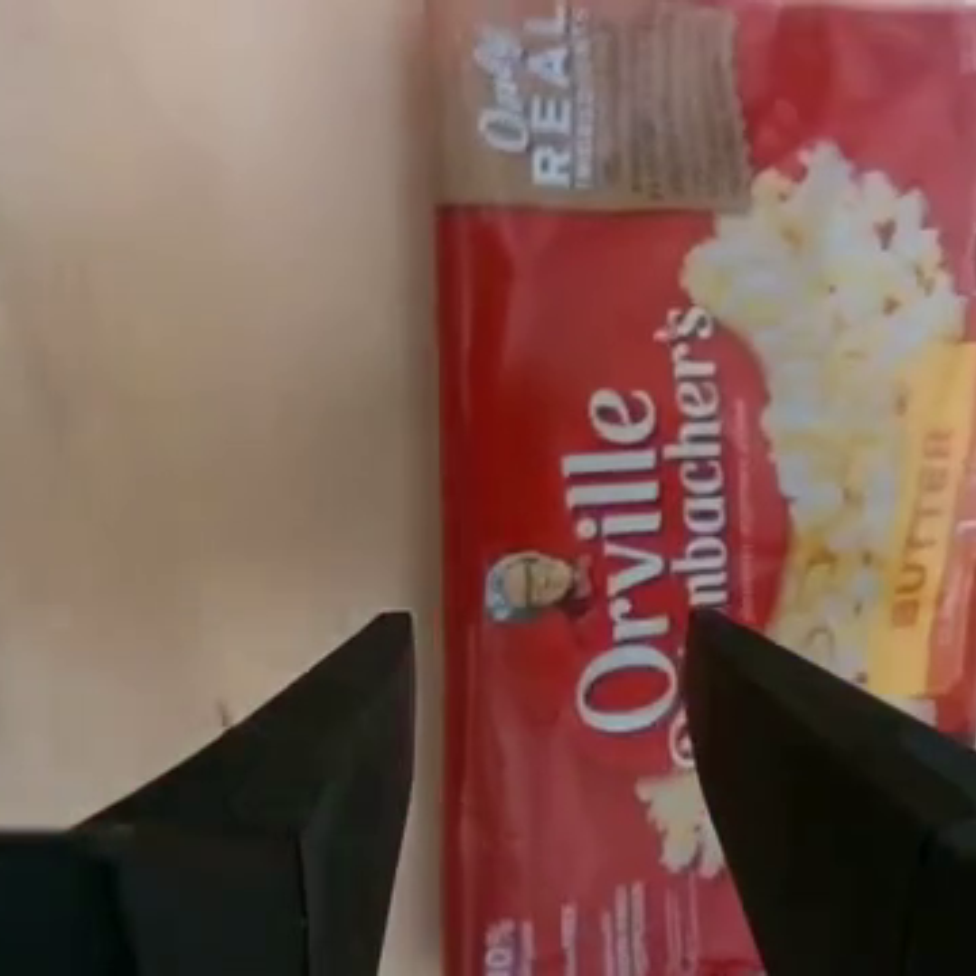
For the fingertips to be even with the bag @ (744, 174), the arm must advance 2.6 centimetres.
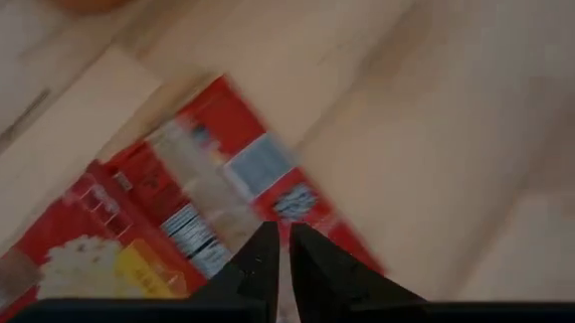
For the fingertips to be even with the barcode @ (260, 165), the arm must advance 11.8 centimetres.
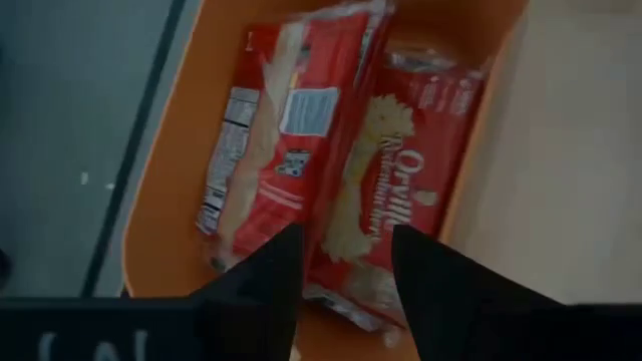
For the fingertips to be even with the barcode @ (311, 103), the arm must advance 9.9 centimetres.
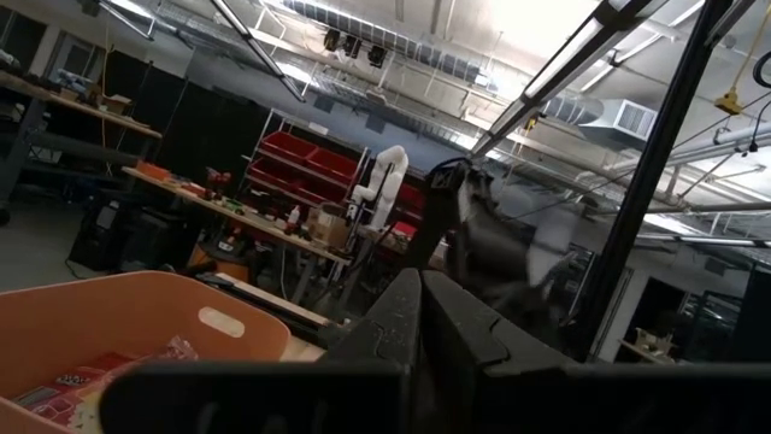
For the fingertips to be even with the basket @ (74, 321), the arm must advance 21.6 centimetres.
